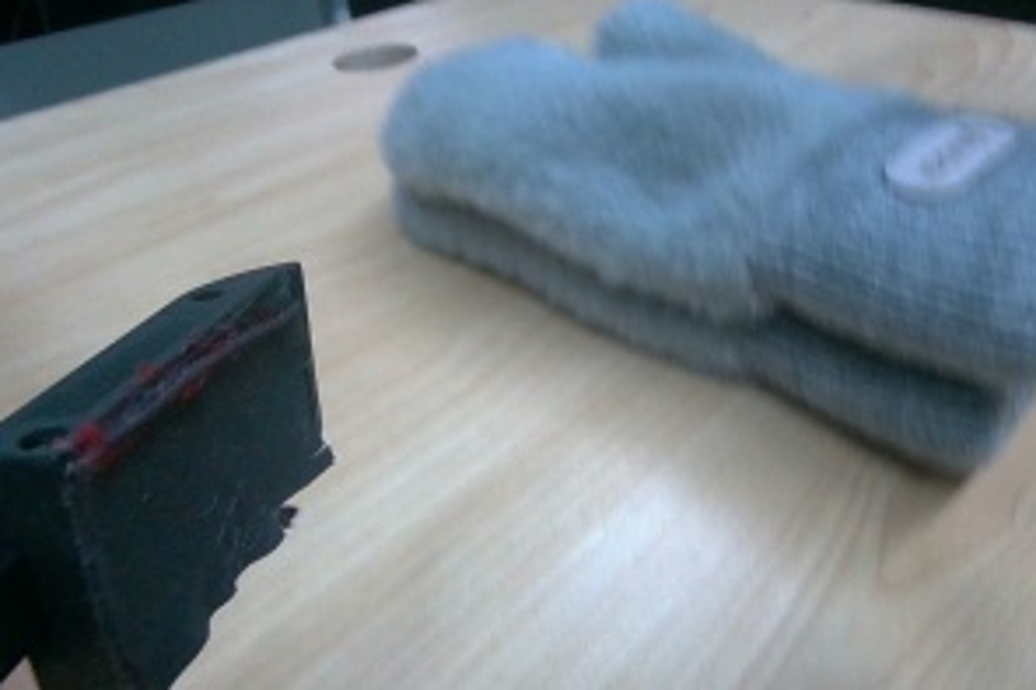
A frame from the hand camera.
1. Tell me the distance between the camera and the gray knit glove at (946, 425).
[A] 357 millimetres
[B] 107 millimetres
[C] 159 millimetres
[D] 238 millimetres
[C] 159 millimetres
